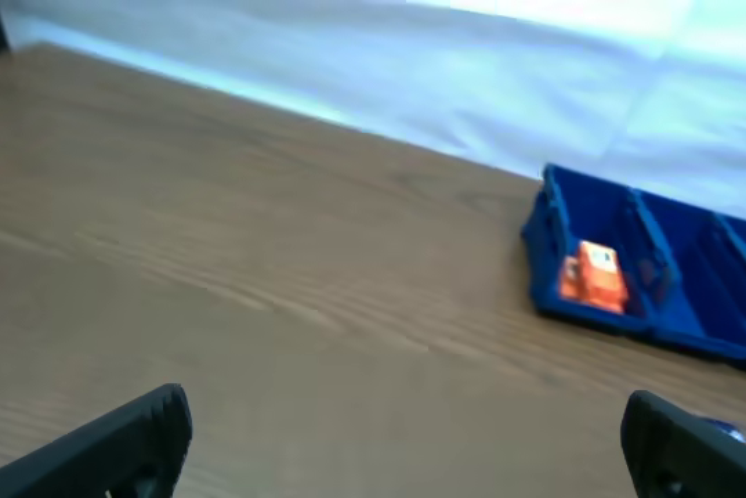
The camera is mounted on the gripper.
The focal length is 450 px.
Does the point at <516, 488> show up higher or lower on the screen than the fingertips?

lower

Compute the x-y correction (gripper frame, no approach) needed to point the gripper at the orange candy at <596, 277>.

16.3 centimetres right and 13.0 centimetres down

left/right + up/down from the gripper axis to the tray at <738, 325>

29.6 centimetres right and 17.0 centimetres down

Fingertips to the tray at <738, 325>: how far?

44.3 centimetres

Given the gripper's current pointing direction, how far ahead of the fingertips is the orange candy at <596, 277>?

29.4 centimetres

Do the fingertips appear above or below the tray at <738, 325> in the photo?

below

